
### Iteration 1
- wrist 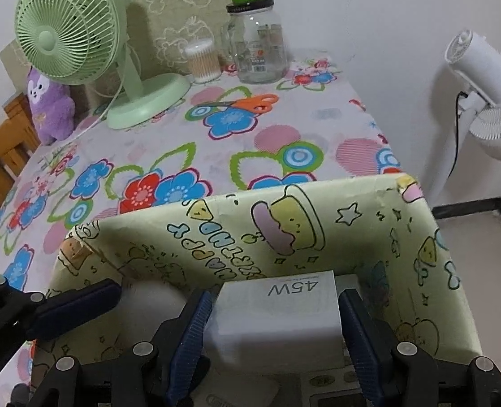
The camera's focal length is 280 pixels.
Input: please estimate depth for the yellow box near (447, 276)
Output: 82 millimeters
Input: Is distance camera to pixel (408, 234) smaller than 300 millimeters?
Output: yes
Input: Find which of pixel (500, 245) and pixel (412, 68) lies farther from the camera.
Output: pixel (500, 245)
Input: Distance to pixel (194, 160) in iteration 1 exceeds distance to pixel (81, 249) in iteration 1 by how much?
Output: 180 millimeters

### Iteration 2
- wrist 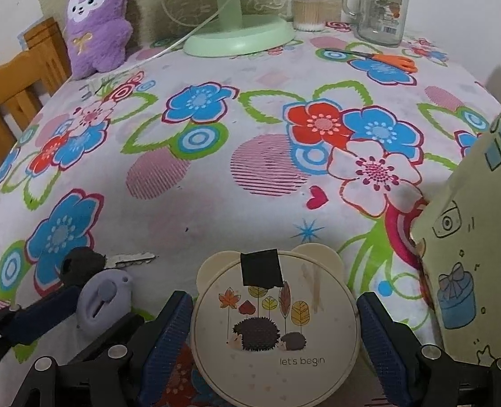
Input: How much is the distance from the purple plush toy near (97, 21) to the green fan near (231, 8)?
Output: 221 millimeters
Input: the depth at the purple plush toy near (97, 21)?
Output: 326 millimeters
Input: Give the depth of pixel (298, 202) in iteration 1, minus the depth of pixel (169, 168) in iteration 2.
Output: -79 millimeters

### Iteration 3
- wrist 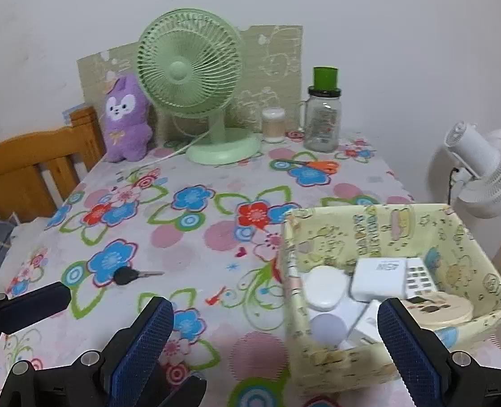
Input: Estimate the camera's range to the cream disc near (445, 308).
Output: 186 millimeters
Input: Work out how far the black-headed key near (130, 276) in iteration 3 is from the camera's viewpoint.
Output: 335 millimeters
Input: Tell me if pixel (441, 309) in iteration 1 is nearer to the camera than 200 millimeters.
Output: yes

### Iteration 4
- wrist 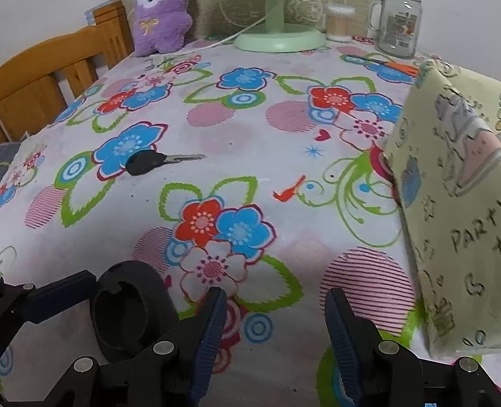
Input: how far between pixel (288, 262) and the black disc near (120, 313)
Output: 103 millimeters
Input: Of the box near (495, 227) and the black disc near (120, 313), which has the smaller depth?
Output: the box
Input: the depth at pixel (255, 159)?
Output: 225 millimeters

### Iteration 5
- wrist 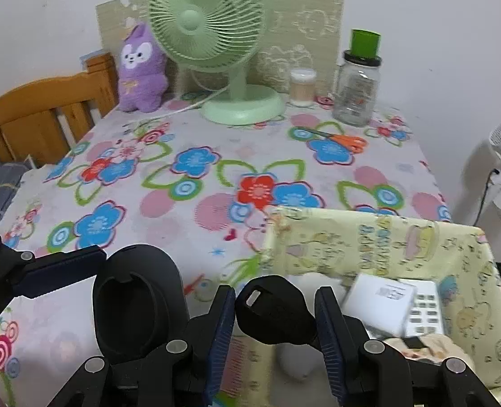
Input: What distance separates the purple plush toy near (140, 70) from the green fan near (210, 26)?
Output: 261 millimeters
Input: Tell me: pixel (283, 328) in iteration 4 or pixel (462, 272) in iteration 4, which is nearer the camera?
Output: pixel (462, 272) in iteration 4
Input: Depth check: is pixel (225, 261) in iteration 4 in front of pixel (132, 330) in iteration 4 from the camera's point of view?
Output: no
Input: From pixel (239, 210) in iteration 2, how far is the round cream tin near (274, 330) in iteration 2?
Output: 84 millimeters
